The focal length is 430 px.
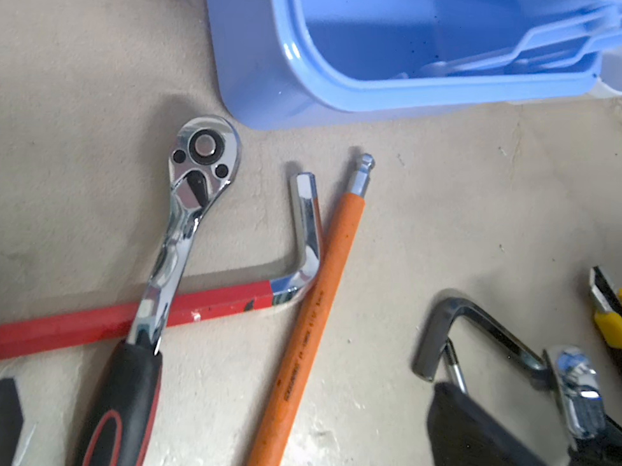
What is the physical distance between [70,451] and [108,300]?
49 millimetres

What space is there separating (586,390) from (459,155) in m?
0.115

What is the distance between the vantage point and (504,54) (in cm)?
15.9

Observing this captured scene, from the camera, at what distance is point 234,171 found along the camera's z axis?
0.523ft

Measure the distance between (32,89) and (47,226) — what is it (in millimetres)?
49

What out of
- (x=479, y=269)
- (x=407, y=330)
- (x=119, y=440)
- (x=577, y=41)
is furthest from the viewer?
(x=479, y=269)

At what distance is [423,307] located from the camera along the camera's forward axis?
0.779ft

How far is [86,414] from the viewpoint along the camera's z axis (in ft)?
0.471

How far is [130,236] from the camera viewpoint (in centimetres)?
15.9

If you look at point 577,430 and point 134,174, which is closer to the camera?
point 134,174

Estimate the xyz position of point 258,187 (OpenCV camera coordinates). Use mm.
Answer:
(-25, -19, 189)

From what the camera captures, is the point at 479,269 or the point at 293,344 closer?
the point at 293,344

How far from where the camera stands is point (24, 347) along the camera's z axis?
5.19 inches

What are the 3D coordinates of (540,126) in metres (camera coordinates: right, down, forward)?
(0.139, -0.065, 0.297)

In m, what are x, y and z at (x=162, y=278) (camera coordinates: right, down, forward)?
(-0.054, 0.015, 0.151)

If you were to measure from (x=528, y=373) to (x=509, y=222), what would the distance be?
7.6cm

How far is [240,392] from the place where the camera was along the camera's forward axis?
0.183 metres

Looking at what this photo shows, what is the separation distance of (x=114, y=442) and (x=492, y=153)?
0.239m

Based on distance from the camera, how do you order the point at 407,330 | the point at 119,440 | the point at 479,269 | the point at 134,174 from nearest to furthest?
1. the point at 119,440
2. the point at 134,174
3. the point at 407,330
4. the point at 479,269

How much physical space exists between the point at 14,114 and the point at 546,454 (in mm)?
307

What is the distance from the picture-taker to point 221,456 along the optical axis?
17.8 centimetres

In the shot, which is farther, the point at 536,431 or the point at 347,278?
the point at 536,431

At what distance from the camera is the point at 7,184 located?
0.134 metres
